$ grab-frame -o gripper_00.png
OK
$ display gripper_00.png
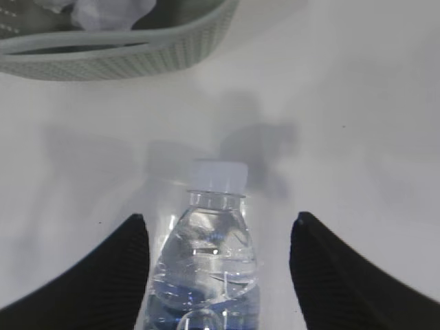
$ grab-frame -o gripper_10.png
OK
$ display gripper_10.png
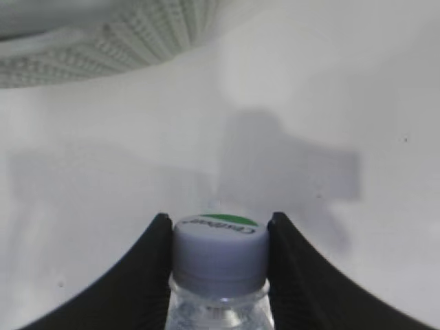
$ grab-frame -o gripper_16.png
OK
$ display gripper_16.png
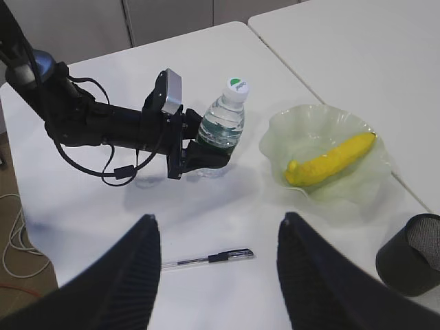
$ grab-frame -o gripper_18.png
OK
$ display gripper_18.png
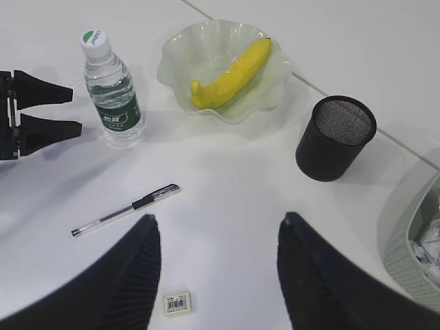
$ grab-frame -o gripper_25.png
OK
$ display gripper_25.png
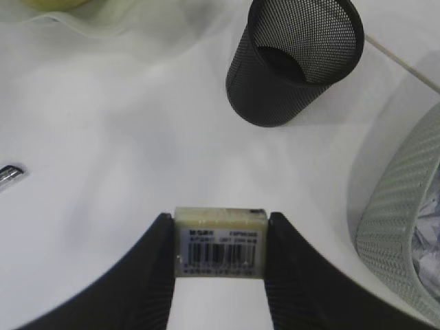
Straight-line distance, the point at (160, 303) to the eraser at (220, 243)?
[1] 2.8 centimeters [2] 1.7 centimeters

[1]

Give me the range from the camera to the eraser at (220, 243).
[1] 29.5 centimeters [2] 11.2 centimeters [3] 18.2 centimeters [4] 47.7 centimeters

[2]

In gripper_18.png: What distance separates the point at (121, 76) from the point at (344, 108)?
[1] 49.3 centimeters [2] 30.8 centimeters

[2]

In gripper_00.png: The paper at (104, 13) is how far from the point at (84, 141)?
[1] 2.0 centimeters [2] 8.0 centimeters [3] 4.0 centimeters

[2]

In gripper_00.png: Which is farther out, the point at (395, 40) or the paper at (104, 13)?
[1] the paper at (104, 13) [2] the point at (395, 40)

[2]

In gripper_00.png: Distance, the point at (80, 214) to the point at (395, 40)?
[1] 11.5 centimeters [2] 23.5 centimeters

[2]

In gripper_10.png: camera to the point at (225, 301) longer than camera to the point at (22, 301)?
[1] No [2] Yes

[1]

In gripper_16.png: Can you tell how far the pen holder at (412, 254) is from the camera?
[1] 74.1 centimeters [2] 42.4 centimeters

[2]

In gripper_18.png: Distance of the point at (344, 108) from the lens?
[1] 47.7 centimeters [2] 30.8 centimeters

[1]

